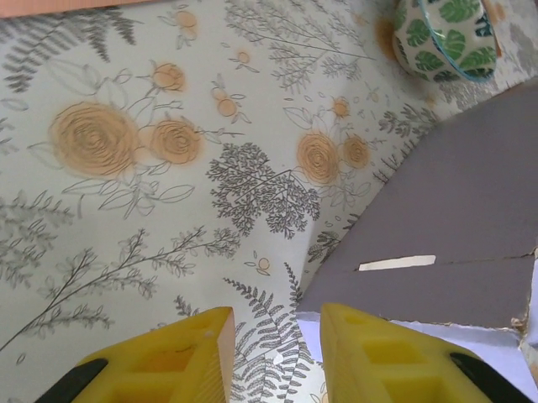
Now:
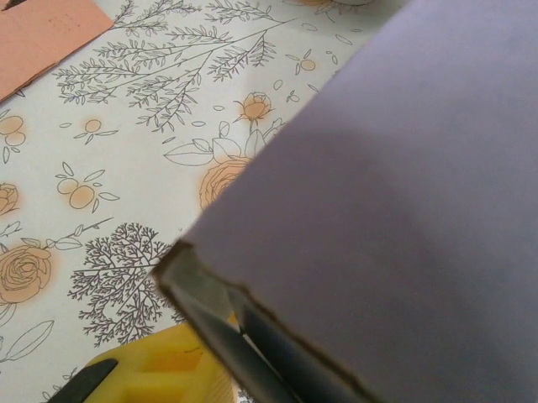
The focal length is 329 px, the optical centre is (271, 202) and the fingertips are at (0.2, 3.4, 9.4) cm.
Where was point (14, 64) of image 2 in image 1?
out of view
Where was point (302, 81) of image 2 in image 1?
[369, 106]
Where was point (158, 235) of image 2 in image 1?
[269, 162]
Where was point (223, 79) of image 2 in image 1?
[328, 75]
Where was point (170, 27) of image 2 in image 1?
[306, 13]
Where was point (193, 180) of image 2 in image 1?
[297, 136]
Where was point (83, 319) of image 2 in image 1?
[213, 195]
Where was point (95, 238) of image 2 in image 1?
[230, 143]
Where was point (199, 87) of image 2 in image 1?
[314, 72]
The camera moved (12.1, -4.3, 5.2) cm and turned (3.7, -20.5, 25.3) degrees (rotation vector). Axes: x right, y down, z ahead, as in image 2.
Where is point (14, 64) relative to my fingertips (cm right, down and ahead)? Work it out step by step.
In image 1: out of view, so can't triangulate
Depth ≈ 18.1 cm
Right of the camera ≈ -14.3 cm
Down from the camera ≈ -7.7 cm
From the fingertips = (right, down, depth) − fingertips = (-14.3, -7.7, 18.1) − (0.2, 3.4, 9.4) = (-14.5, -11.1, 8.7) cm
Would closing now pinch that exact spot? no
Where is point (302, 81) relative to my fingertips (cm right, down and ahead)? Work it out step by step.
In image 1: (369, 106)
Lens distortion: small
With the camera's turn undone = (369, 106) rotated by (-3.7, 20.5, -25.3) degrees = (452, 50)
Shift in x = 452 − 302 = 150 px
Pixels from centre = 452 − 271 = 181 px
Depth = (focal length × move right − pixels from centre × move ahead) ÷ shift = (329 × 12.1 − 181 × 5.2) ÷ 150 = (3980.9 − 941.2) ÷ 150 = 3039.7 ÷ 150 = 20.3 cm
Right of the camera = (x − centre x) × depth ÷ focal length = (302 − 271) × 20.3 ÷ 329 = 1.9 cm
Down from the camera = (y − centre y) × depth ÷ focal length = (81 − 202) × 20.3 ÷ 329 = -7.5 cm
From the fingertips = (right, down, depth) − fingertips = (1.9, -7.5, 20.3) − (0.2, 3.4, 9.4) = (1.7, -10.9, 10.9) cm
Would closing now pinch that exact spot? no
